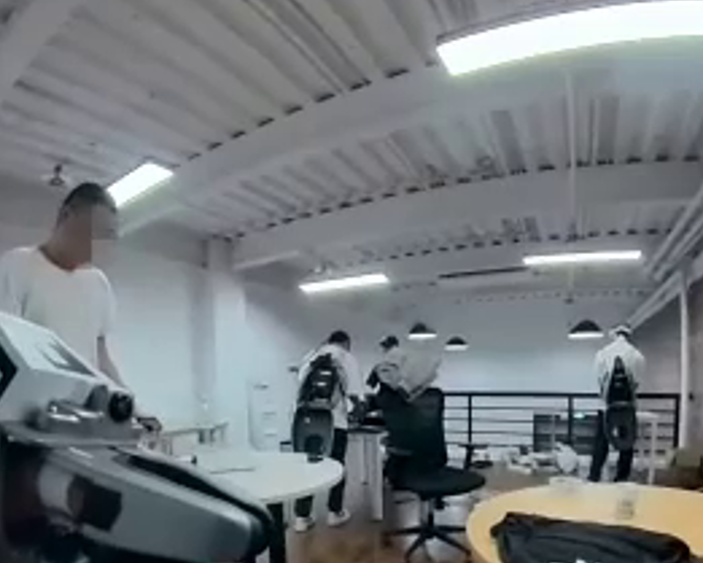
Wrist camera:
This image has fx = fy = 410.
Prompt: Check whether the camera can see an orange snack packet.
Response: No.

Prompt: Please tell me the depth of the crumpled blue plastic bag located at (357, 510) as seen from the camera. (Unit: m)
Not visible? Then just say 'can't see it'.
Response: can't see it

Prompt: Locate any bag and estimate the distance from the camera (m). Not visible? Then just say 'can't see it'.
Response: (596, 548), 0.58 m

